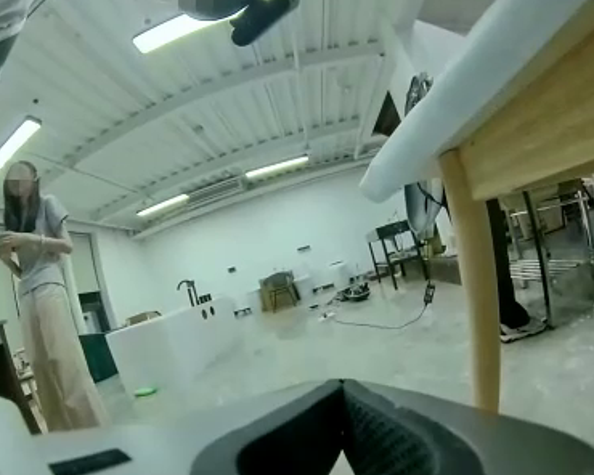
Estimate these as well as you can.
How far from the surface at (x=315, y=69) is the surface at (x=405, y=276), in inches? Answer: about 122.6 in
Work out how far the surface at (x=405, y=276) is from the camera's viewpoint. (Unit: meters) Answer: about 3.526 m
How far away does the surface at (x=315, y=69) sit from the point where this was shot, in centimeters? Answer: about 245.3 cm
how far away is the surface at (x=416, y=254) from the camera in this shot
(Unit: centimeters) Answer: about 291.3 cm
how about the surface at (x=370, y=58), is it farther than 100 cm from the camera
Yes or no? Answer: yes
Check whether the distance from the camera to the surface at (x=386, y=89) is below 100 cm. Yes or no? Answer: no
